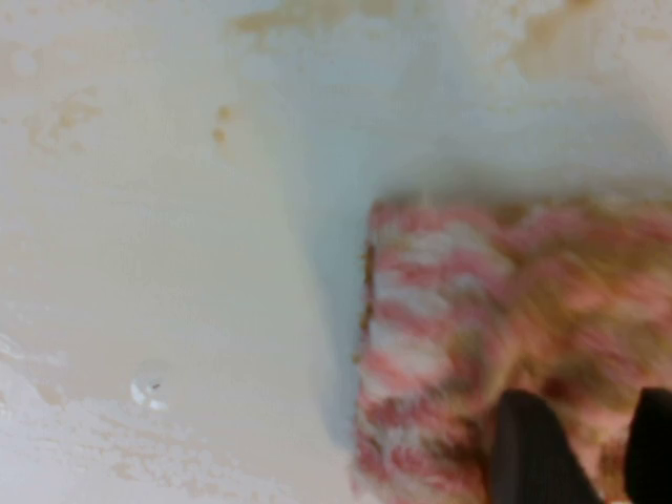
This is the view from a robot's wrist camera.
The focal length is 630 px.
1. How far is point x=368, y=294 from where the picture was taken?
158 mm
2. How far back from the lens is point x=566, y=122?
163 mm
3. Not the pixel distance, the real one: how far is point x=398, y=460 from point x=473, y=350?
32 mm
